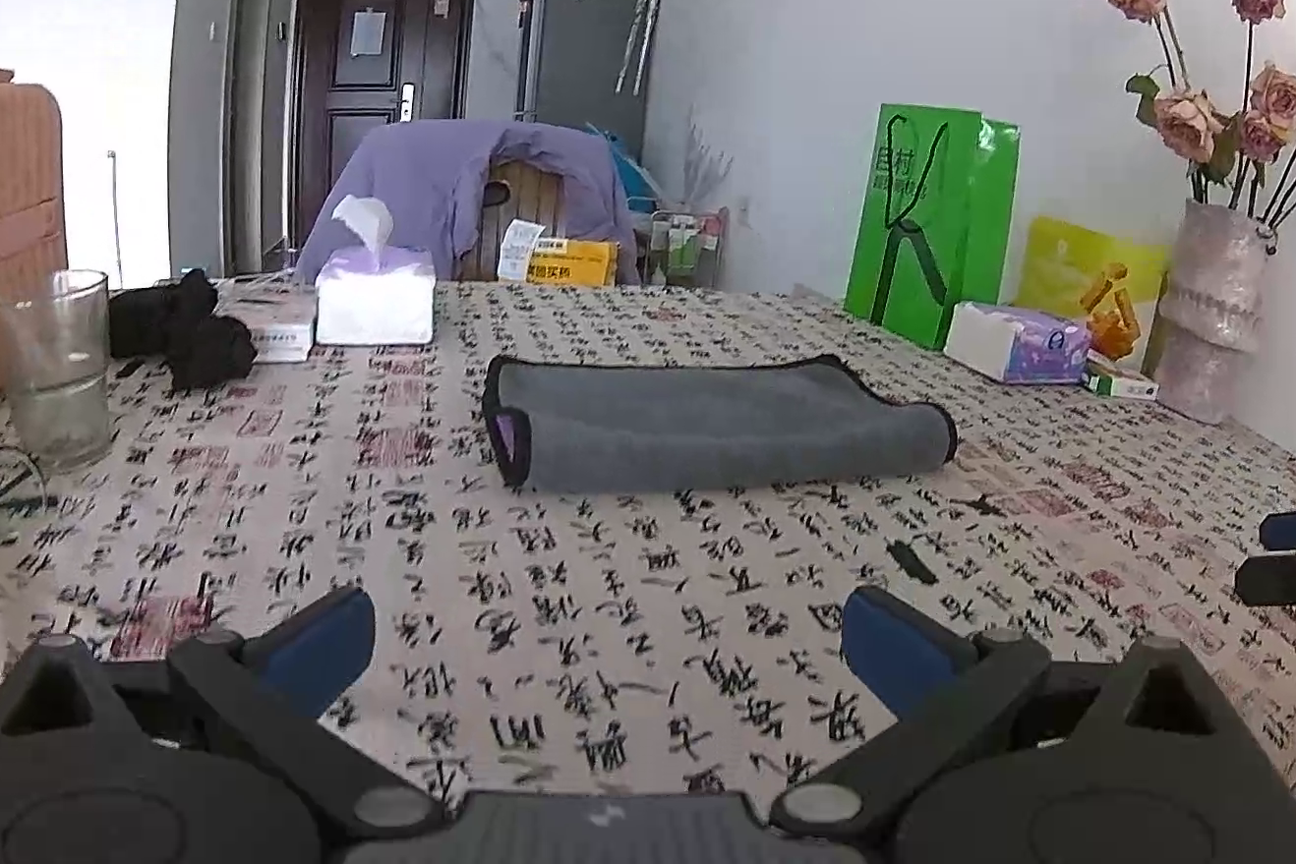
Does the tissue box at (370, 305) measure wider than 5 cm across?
yes
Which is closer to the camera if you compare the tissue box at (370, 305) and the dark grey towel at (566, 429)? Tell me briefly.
Closer: the dark grey towel
